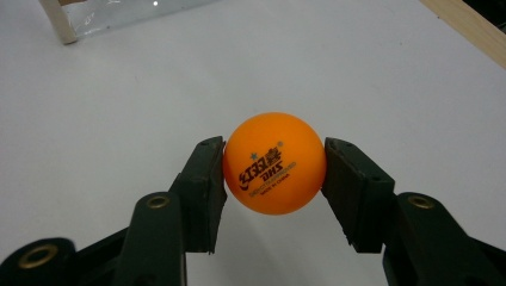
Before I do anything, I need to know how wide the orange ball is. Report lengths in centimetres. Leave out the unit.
3.3
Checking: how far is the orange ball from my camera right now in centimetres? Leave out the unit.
7.3
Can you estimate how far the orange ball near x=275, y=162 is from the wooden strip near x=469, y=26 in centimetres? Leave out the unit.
36.5
